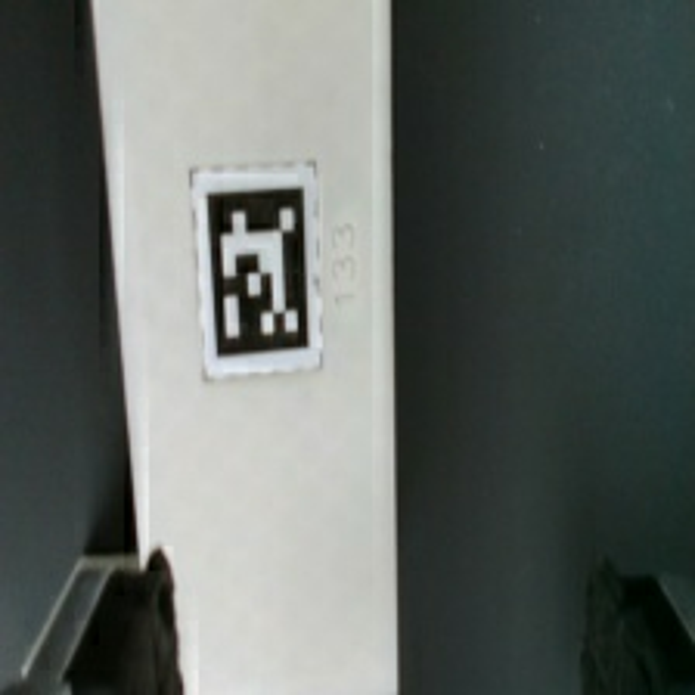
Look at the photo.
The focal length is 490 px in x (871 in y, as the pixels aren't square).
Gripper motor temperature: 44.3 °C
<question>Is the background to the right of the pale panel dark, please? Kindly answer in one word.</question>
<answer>Yes</answer>
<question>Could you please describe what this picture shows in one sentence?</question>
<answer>A long, pale panel with a black-and-white square-patterned marker stuck on it lies against a dark background, with the dark tips of a gripper at the bottom corners.</answer>
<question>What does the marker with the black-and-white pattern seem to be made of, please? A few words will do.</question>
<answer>Printed paper or a sticker</answer>
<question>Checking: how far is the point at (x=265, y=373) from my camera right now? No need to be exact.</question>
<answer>107 millimeters</answer>
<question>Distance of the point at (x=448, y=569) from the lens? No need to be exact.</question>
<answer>152 millimeters</answer>
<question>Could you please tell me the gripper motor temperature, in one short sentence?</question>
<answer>The gripper motor temperature is 44.3 °C.</answer>
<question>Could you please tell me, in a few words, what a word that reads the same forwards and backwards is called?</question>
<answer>A palindrome</answer>
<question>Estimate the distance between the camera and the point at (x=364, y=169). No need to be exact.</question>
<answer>103 millimeters</answer>
